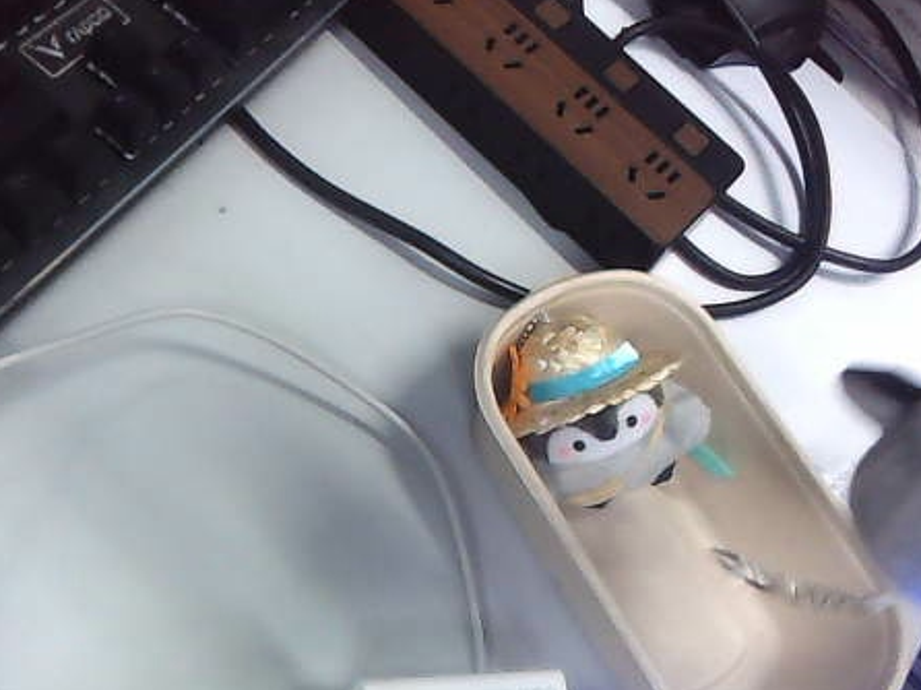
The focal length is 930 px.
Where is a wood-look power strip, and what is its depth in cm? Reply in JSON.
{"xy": [612, 160], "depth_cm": 40.3}
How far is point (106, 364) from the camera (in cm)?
32.9
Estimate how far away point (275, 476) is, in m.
0.334
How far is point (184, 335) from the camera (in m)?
0.344
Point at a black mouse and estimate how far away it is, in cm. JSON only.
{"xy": [781, 7], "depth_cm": 49.6}
